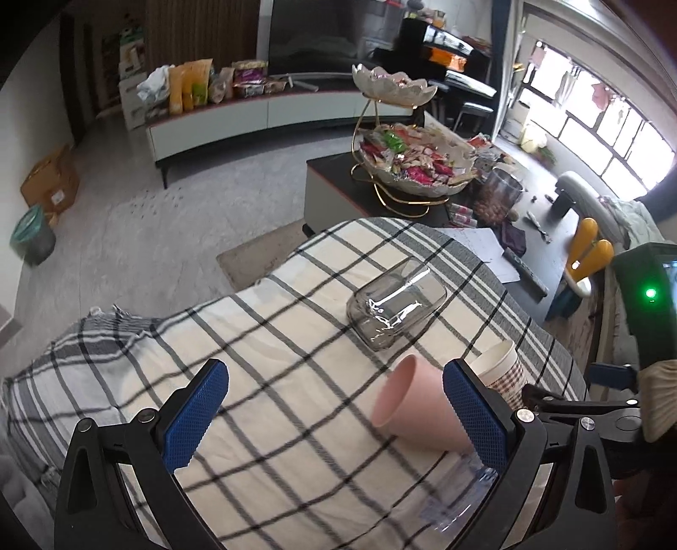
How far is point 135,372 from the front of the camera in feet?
0.69

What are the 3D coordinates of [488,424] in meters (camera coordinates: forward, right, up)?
(0.065, 0.049, -0.044)

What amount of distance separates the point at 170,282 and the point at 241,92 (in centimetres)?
102.4

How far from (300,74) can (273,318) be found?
5.888 ft

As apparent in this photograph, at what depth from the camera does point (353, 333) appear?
282 millimetres

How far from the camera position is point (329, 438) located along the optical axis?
0.22m

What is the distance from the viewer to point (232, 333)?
0.26m

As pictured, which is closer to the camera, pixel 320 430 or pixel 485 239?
pixel 320 430

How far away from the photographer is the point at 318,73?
1.36 metres

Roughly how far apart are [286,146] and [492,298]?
1585 millimetres

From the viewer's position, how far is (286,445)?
0.21 metres

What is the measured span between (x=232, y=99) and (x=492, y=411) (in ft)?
4.98

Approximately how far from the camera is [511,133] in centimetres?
294.1

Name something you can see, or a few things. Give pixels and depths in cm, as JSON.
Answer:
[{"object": "pink cup", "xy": [412, 416], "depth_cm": 18.0}, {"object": "checked tablecloth", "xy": [262, 338], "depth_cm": 26.3}]

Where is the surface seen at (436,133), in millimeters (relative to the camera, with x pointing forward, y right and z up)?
(588, 278, 425)

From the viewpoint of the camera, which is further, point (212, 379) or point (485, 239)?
point (485, 239)

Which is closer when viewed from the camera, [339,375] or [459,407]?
[459,407]

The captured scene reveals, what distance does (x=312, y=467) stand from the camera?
198mm
